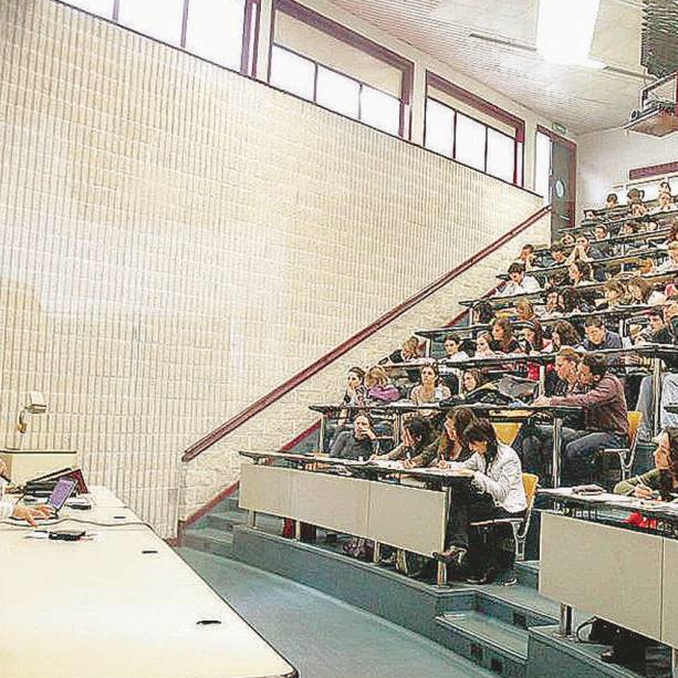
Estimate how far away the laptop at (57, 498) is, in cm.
345.5
